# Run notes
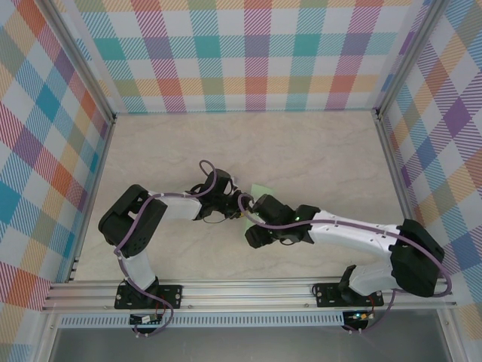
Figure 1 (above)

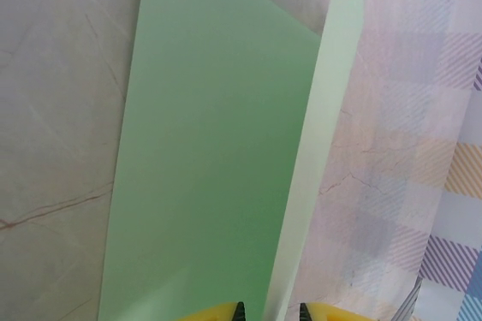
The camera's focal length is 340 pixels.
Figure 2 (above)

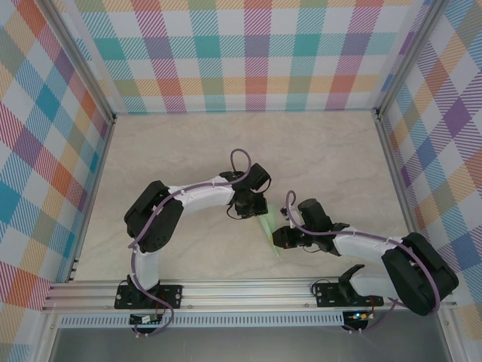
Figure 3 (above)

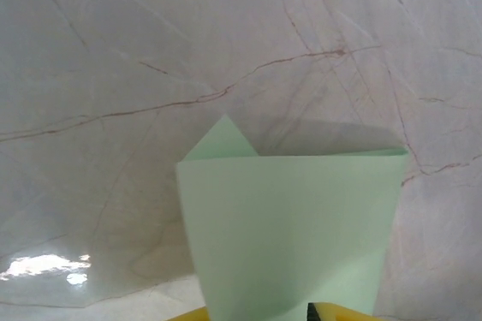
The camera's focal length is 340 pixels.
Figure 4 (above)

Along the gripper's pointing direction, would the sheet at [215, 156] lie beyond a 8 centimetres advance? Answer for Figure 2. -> no
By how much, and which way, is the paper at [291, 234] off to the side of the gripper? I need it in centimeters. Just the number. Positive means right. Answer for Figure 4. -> 0.6
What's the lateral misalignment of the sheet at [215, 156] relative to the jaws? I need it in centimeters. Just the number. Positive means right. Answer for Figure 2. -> -1.8
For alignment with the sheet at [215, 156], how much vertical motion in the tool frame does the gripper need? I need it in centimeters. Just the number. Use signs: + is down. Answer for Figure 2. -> -3.5
